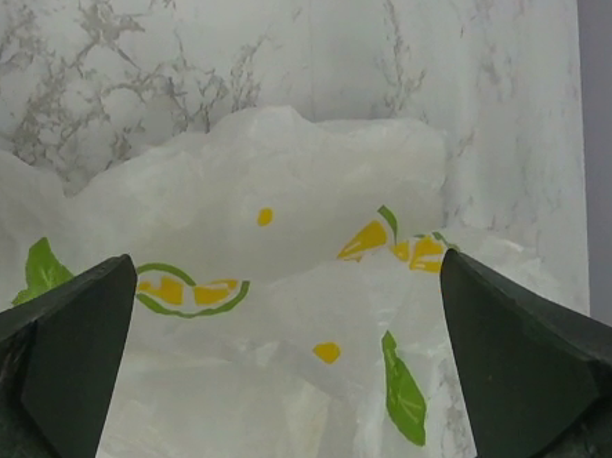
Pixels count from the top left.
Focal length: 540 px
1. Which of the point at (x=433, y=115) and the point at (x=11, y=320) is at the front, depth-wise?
The point at (x=11, y=320)
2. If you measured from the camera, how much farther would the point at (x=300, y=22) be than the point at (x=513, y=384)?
10.1 inches
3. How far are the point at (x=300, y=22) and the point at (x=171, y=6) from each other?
3.9 inches
